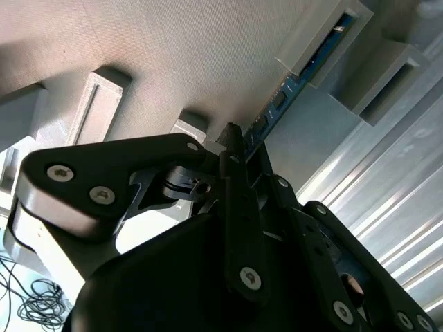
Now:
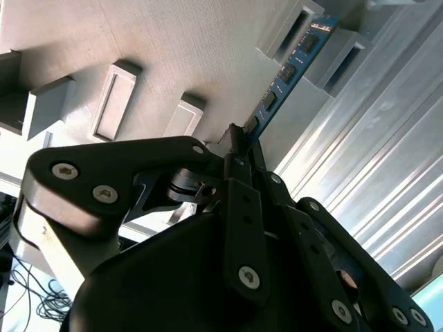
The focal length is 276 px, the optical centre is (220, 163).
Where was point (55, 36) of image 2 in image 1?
[19, 31]
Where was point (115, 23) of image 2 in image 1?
[99, 19]
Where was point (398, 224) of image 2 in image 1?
[420, 261]
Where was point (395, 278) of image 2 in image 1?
hidden
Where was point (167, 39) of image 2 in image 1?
[165, 43]
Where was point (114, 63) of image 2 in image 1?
[96, 70]
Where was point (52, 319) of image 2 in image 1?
[34, 321]
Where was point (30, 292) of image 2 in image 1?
[11, 292]
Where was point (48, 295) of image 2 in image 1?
[29, 297]
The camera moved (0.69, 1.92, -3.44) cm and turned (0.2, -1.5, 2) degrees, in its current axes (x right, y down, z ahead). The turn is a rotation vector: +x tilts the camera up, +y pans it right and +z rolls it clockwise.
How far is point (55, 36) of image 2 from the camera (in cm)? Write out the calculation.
Match in image 1: (19, 31)
Lens distortion: small
With the camera's turn undone = (19, 31) rotated by (-0.2, 1.5, -2) degrees = (26, 41)
Parallax in x = 26 - 55 = -29 px
Pixels from centre = 26 - 220 = -194 px
Depth = (focal length × move right - pixels from centre × move ahead) / parallax = (276 × 0.69 - (-194) × (-3.44)) / (-29) = (190.44 - 667.36) / (-29) = -476.92 / (-29) = 16.4 cm
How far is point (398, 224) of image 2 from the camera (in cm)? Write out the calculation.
Match in image 1: (420, 261)
Lens distortion: small
With the camera's turn undone = (420, 261) rotated by (-0.2, 1.5, -2) degrees = (435, 257)
Parallax in x = 435 - 398 = 37 px
Pixels from centre = 435 - 220 = 215 px
Depth = (focal length × move right - pixels from centre × move ahead) / parallax = (276 × 0.69 - 215 × (-3.44)) / 37 = (190.44 - (-739.6)) / 37 = 930.04 / 37 = 25.1 cm
